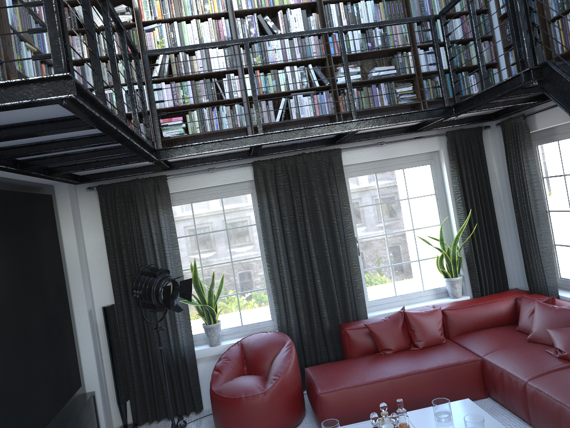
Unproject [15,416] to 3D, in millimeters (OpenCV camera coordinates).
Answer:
(-1751, 1442, 3209)

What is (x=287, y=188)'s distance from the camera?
506 cm

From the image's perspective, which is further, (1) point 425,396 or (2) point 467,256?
(2) point 467,256

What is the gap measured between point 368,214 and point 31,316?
3.35 m

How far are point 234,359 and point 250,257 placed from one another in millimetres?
1071

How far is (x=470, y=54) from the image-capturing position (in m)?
5.15

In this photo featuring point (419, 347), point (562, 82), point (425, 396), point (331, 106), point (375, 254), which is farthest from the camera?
point (375, 254)

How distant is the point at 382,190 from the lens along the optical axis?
213 inches

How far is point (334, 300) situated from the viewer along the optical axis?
501 cm

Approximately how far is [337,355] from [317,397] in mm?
1060

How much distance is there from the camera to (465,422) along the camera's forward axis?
3132 mm

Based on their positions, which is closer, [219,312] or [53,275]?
[53,275]

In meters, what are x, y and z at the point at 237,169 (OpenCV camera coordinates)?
(-0.49, -0.26, 5.09)

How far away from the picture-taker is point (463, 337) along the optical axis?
15.5ft

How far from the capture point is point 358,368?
4339 millimetres

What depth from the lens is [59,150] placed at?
2.96m

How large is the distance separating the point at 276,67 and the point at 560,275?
139 inches

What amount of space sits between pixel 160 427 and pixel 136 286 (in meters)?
1.52

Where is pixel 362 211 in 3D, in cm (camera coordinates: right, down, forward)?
(84, 19, 537)

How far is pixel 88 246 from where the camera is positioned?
4897 millimetres

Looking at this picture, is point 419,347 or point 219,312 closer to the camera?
point 419,347

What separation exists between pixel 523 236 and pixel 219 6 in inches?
152

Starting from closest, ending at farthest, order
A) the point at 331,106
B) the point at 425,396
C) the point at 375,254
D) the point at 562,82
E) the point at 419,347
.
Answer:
the point at 562,82 → the point at 425,396 → the point at 419,347 → the point at 331,106 → the point at 375,254
